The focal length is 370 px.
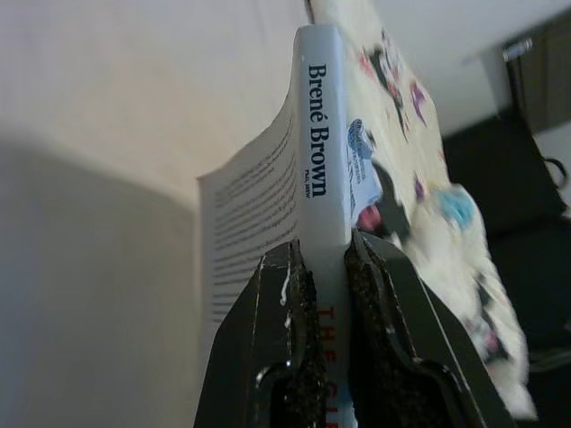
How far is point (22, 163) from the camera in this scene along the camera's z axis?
0.552ft

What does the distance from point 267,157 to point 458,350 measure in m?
0.119

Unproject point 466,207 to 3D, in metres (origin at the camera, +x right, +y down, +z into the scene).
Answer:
(0.385, -0.013, 0.771)

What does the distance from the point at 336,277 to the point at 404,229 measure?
20.62 inches

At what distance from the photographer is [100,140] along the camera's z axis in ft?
0.676

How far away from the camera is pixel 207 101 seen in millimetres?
300

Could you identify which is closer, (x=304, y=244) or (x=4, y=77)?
(x=304, y=244)

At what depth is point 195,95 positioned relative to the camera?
0.948ft

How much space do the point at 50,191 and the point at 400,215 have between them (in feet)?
1.652

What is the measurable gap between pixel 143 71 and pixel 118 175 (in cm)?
8.5

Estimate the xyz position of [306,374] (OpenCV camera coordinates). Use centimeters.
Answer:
(0.4, 2.7, 6.1)

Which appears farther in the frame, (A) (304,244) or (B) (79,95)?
(B) (79,95)

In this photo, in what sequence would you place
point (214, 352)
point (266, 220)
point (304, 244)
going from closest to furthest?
point (214, 352), point (304, 244), point (266, 220)

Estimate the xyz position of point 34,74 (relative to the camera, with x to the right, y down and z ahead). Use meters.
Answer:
(-0.126, -0.070, 0.185)

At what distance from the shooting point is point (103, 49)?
22.6 cm

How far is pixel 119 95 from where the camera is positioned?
0.742 ft

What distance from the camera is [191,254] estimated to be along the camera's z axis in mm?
237

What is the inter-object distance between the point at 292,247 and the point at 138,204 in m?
0.151

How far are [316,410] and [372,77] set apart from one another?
0.691 m

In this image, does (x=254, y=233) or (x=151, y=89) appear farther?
(x=151, y=89)

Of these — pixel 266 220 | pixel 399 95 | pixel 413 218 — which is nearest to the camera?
pixel 266 220

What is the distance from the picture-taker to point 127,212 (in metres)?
0.207

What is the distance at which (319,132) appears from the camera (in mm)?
92
